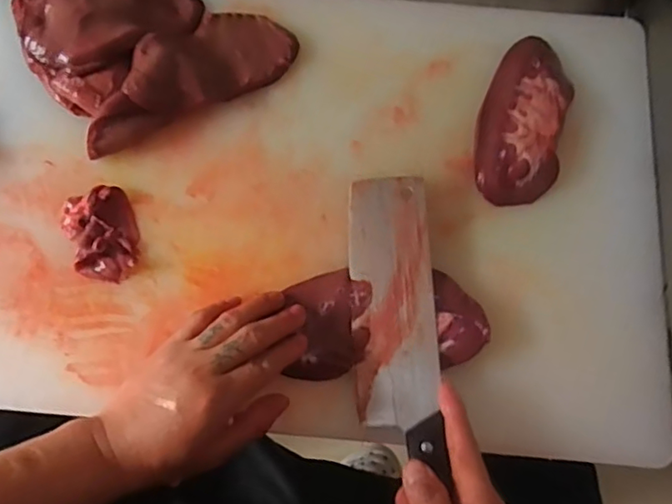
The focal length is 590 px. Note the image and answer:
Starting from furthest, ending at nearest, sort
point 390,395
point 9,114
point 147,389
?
point 9,114, point 390,395, point 147,389

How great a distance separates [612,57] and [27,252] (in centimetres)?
54.3

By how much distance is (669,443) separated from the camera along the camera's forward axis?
0.460 m

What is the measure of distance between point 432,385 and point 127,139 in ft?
1.034

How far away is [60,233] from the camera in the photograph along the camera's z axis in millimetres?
467

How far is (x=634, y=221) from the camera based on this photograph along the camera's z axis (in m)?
0.521

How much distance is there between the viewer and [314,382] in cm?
45.1

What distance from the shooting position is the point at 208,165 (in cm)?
49.7

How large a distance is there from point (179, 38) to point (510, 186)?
12.26 inches

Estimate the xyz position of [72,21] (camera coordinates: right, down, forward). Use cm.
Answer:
(-22.1, -19.3, 48.6)

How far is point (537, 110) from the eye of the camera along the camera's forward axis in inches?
20.31

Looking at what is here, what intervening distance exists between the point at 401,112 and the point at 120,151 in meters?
0.246

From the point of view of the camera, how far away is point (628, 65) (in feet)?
1.835

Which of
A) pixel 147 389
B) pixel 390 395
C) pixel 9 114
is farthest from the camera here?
pixel 9 114

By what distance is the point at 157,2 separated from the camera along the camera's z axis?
1.731ft

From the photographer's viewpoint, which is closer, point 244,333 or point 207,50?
point 244,333

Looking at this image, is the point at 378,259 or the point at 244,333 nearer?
the point at 244,333

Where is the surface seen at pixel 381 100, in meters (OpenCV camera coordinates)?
(0.040, -0.135, 0.531)

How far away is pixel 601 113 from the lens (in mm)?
544

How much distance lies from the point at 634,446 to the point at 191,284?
367mm

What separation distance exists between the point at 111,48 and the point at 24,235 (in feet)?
0.565

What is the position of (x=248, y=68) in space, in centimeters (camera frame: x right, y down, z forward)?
(-7.7, -16.1, 51.5)

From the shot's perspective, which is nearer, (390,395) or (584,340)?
(390,395)
